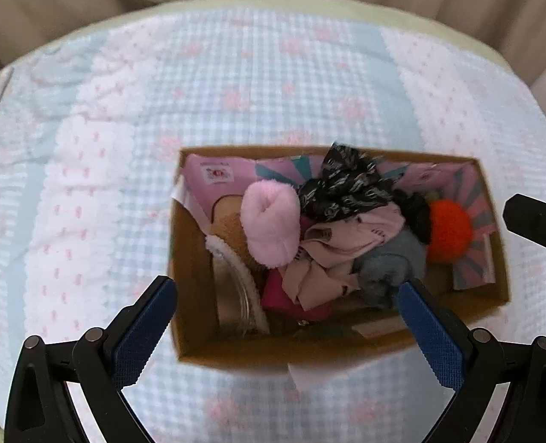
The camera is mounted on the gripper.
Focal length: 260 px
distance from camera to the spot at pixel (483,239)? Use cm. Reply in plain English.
The spot at pixel (483,239) is at a depth of 23.0 cm.
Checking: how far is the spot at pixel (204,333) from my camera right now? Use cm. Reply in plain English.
Seen from the camera, the spot at pixel (204,333) lies at a depth of 22.6 cm.
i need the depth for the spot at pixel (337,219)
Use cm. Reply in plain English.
Relative to the camera, the spot at pixel (337,219) sits at a depth of 23.9 cm.
